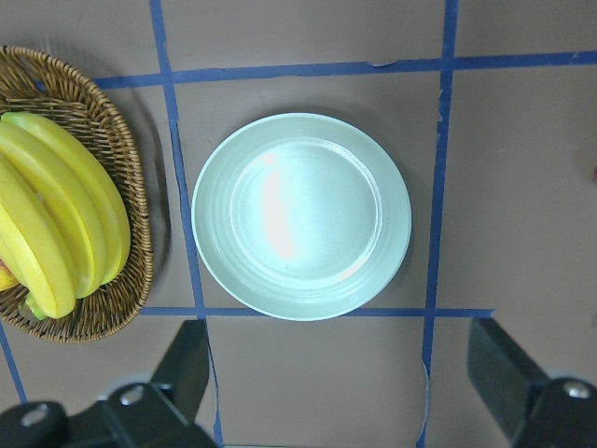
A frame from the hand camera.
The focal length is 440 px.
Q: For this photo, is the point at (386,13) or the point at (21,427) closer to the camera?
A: the point at (21,427)
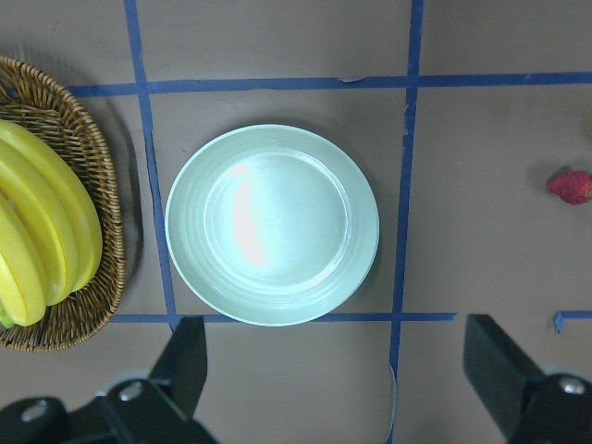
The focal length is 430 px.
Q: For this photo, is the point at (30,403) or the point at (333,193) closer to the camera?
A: the point at (30,403)
